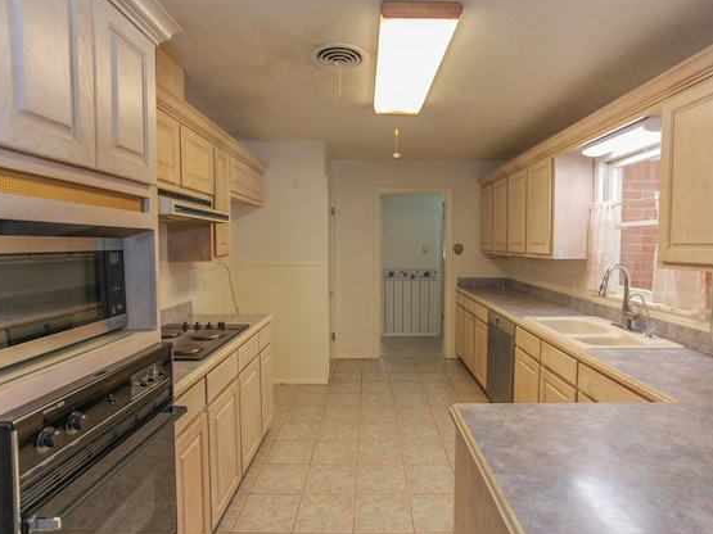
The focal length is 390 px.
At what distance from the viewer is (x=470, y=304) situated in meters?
4.11

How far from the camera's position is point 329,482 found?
93.6 inches

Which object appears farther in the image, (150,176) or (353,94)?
(353,94)

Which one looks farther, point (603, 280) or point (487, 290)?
point (487, 290)

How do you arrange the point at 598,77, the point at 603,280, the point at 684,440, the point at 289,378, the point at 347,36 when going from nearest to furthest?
the point at 684,440
the point at 347,36
the point at 598,77
the point at 603,280
the point at 289,378

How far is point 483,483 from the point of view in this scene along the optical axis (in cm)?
96

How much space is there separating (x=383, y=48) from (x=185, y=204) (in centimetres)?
122

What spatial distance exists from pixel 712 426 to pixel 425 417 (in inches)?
90.0

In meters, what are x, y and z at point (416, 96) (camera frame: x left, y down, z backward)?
(-0.37, -1.02, -2.34)

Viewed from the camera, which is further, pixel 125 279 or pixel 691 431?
pixel 125 279

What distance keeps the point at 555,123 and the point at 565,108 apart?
0.42 meters

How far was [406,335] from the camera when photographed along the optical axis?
607 centimetres

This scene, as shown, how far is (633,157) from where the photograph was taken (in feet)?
8.44

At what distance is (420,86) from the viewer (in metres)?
2.20

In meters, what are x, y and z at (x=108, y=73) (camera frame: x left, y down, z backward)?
(0.73, -0.57, -1.19)

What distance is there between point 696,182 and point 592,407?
102 centimetres

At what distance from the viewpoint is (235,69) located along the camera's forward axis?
226 centimetres

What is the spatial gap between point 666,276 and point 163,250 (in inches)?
121

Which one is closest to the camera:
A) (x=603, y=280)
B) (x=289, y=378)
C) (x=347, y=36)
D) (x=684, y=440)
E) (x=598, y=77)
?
(x=684, y=440)

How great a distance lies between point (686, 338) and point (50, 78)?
109 inches

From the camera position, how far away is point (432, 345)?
18.0 feet

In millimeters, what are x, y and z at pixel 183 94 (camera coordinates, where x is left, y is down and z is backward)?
(972, -972, -2253)

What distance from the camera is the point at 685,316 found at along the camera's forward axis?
1.99 meters
